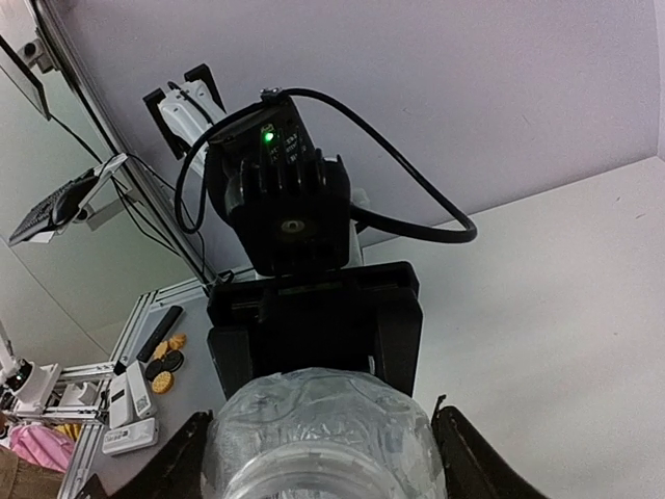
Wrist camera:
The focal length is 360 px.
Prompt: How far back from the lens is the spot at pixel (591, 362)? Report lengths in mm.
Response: 336 mm

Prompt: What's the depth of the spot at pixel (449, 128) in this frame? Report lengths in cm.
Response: 56.6 cm

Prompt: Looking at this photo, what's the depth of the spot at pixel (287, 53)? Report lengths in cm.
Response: 49.6 cm

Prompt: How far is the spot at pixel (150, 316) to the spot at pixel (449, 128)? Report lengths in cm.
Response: 77.0 cm

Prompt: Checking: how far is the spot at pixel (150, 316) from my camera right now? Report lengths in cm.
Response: 78.7 cm

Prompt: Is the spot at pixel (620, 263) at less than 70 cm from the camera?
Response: yes

